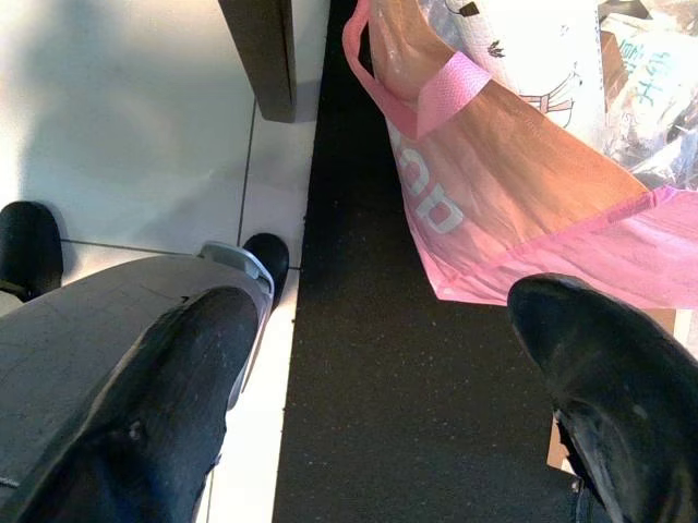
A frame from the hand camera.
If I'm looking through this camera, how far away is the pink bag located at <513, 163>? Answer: 23.7 centimetres
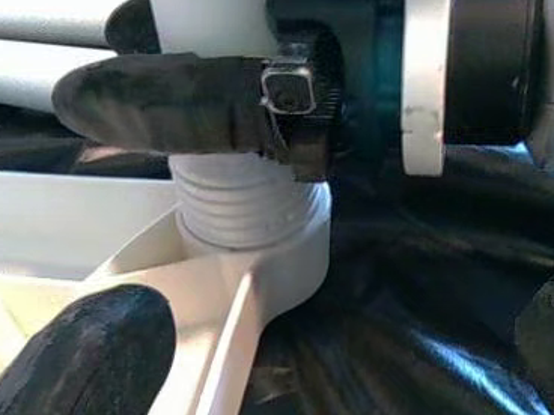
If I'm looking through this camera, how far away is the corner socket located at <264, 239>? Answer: 19.8 centimetres
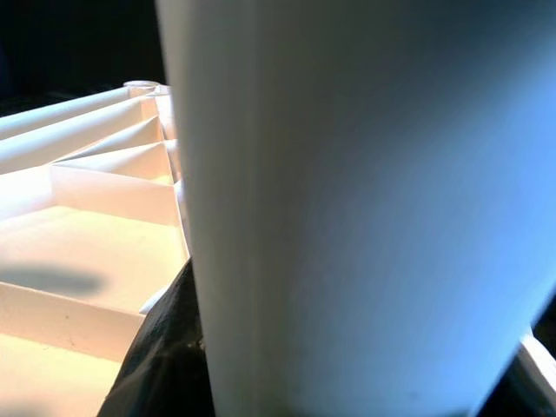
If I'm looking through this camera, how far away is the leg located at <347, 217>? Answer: 5.2 centimetres
